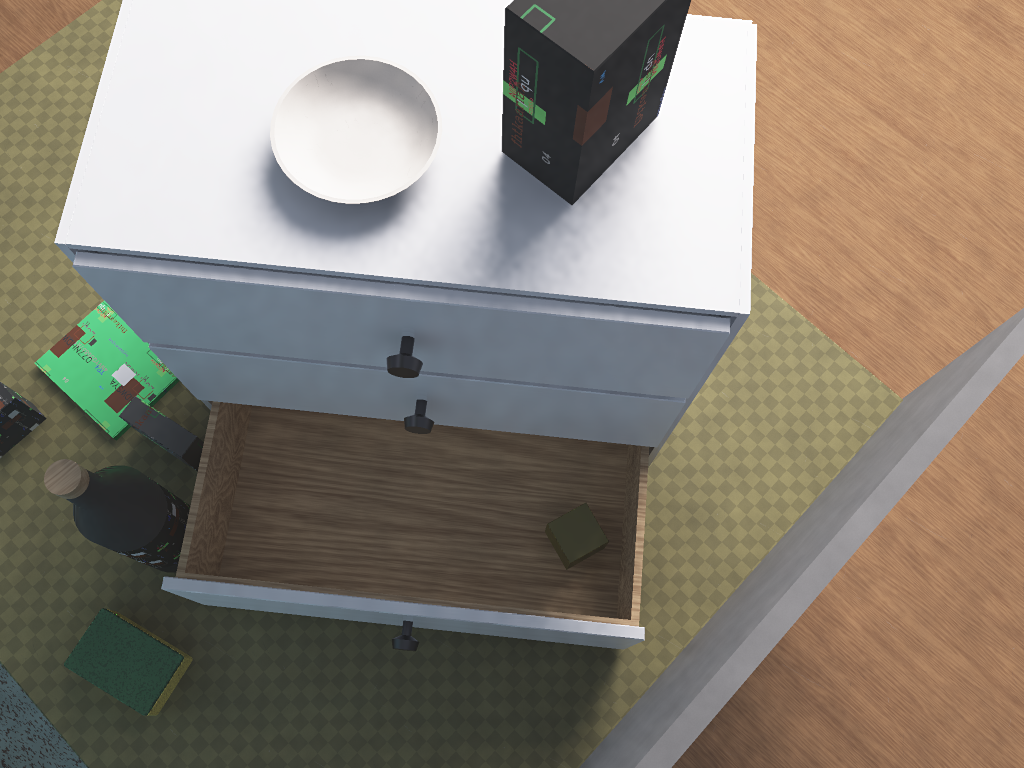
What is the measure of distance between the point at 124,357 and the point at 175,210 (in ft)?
1.698

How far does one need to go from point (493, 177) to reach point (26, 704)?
52.95 inches

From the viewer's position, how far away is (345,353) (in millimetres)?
781

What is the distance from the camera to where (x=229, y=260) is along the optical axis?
66.0cm

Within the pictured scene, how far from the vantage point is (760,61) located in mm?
2074

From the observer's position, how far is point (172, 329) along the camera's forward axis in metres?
0.768

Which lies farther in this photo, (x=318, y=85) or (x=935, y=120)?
(x=935, y=120)

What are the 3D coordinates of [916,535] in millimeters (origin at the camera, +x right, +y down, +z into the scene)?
(735, 275, 1752)

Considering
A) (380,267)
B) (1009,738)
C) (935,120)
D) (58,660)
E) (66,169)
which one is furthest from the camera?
(935,120)

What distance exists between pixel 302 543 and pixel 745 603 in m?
0.479

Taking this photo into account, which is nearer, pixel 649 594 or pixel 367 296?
pixel 367 296

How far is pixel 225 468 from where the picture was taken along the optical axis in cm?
103.7

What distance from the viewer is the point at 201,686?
102.7 cm

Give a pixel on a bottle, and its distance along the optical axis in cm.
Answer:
[123,511], 86.8 cm

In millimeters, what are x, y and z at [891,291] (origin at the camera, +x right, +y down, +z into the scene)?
(751, -183, 1907)

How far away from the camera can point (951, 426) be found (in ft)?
2.699

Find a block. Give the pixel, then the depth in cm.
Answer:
(576,536), 102.9 cm

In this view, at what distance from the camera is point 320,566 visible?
106.0 cm

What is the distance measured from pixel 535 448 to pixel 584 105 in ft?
1.936
